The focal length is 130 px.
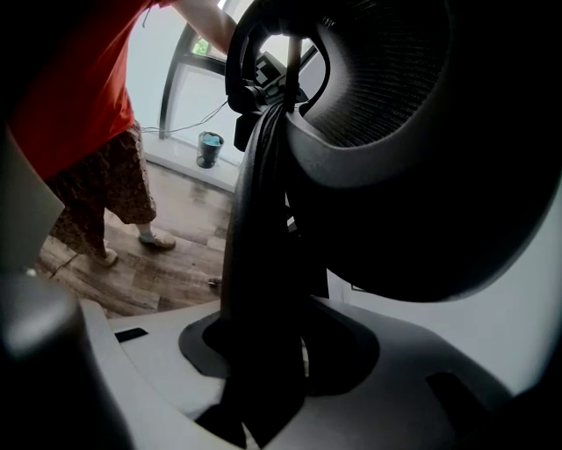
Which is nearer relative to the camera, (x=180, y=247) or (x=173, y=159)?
(x=180, y=247)

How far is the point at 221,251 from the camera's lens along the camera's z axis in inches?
37.64

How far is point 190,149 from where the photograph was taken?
1106mm

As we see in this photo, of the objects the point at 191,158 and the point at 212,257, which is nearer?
the point at 212,257

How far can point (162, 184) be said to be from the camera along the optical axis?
2.932 ft

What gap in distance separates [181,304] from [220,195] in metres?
0.97

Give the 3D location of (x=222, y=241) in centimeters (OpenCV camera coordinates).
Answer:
(-47.0, 13.2, 100.2)

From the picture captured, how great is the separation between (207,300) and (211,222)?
591mm

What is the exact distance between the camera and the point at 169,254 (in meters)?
0.72

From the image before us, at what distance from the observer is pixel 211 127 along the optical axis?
1038 mm

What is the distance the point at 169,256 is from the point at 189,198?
1.706 feet

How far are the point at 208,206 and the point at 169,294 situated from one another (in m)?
0.75

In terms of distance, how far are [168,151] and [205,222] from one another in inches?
33.39

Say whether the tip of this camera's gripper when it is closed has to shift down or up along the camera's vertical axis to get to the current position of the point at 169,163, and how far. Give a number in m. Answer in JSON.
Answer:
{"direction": "up", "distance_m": 0.622}

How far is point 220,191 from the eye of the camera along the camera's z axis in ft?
4.02

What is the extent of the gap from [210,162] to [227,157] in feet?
0.80

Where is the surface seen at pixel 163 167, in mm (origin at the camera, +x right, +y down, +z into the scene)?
(-1124, -548, 959)

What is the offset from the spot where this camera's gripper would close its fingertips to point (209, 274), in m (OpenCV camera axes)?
(-0.493, 0.294, 0.717)

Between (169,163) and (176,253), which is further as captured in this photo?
(169,163)

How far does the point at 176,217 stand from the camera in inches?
33.87

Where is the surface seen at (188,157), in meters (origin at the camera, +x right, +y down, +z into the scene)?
(-0.914, -0.658, 1.062)

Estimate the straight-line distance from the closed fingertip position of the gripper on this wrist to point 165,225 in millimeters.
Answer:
1081

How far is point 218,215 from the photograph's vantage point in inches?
42.77

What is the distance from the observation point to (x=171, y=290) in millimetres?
631
